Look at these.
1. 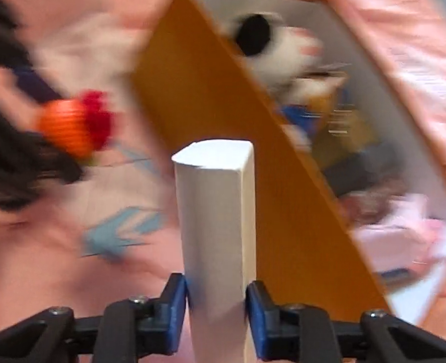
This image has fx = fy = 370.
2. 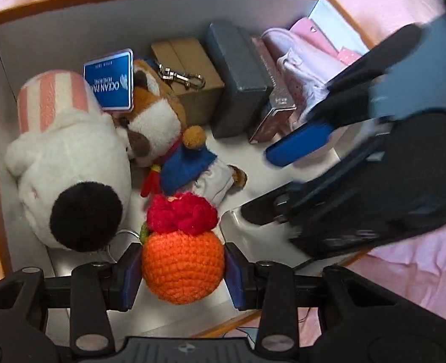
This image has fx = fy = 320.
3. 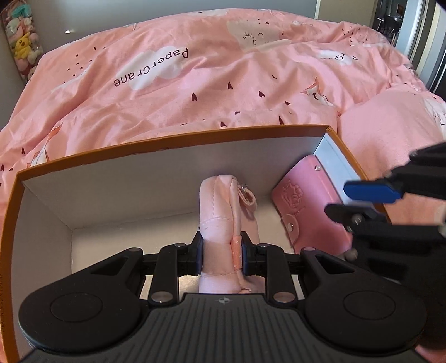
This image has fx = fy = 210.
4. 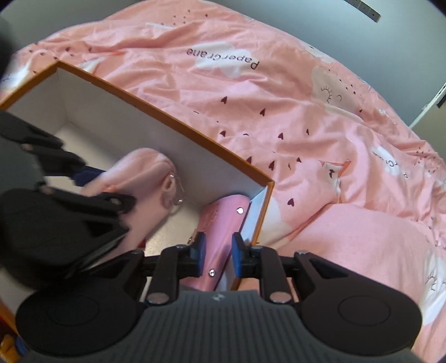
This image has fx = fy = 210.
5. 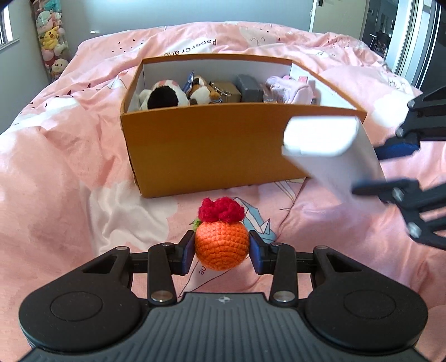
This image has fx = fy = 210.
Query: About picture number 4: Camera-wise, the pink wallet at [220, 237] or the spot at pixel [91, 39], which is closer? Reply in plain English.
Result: That would be the pink wallet at [220, 237].
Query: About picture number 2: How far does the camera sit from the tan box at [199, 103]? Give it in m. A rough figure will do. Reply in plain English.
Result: The depth is 0.25 m.
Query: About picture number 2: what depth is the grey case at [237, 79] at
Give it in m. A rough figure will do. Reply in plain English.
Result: Estimated at 0.23 m.
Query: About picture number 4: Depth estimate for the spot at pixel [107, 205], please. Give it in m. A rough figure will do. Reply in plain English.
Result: It's 0.12 m away.
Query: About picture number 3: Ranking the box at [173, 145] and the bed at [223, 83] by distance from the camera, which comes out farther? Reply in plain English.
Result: The more distant is the bed.
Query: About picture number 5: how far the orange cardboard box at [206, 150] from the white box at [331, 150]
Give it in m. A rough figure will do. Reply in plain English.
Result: Looks like 0.13 m.
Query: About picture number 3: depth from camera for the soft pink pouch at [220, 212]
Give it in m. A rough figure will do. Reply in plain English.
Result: Its depth is about 0.14 m.
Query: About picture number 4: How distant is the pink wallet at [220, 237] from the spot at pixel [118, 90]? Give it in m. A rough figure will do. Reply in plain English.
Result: They're about 0.18 m apart.
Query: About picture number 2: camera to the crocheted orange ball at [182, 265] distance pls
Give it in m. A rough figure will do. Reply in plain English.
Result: Close to 0.13 m.
